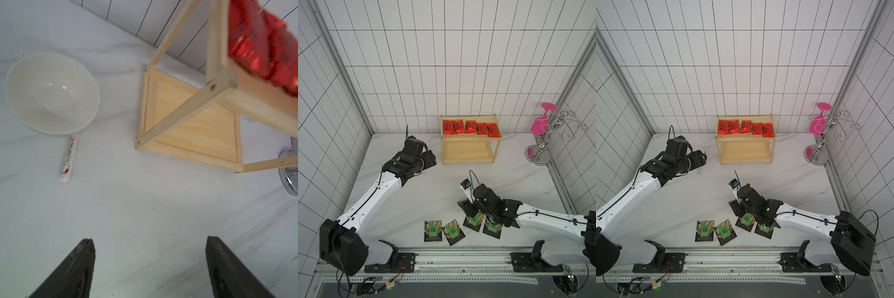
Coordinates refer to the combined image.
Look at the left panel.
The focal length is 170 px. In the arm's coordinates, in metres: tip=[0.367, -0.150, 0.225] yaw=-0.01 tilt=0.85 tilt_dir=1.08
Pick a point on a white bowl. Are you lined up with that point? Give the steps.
White bowl: at (51, 92)
Spot straight below the gripper: (86, 213)
Error right in the image ≈ -0.074 m
Error up in the image ≈ 0.186 m
Image right, in the arm's axes = (cos(yaw), sin(yaw)) = (cos(-0.01), sin(-0.01)) = (1.000, -0.010)
Image up, in the arm's axes = (-sin(yaw), cos(yaw)) = (0.010, 1.000)
Move = error right * image right + error up * image up = -0.074 * (1.000, -0.010) + 0.186 * (0.010, 1.000) = (-0.072, 0.187) m
New position = tip + move = (0.367, -0.150) + (-0.072, 0.187) = (0.295, 0.037) m
Distance to move = sqrt((-0.072)^2 + 0.187^2) = 0.200 m
Lined up (within 0.02 m)? 0.200 >= 0.02, so no
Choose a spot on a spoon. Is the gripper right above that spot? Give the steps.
Spoon: at (68, 158)
Spot straight below the gripper: (86, 213)
Error right in the image ≈ -0.036 m
Error up in the image ≈ 0.084 m
Image right, in the arm's axes = (cos(yaw), sin(yaw)) = (cos(-0.01), sin(-0.01)) = (1.000, -0.010)
Image up, in the arm's axes = (-sin(yaw), cos(yaw)) = (0.010, 1.000)
Move = error right * image right + error up * image up = -0.036 * (1.000, -0.010) + 0.084 * (0.010, 1.000) = (-0.035, 0.084) m
New position = tip + move = (0.367, -0.150) + (-0.035, 0.084) = (0.332, -0.066) m
Distance to move = sqrt((-0.035)^2 + 0.084^2) = 0.091 m
Lined up (within 0.02 m)? 0.091 >= 0.02, so no
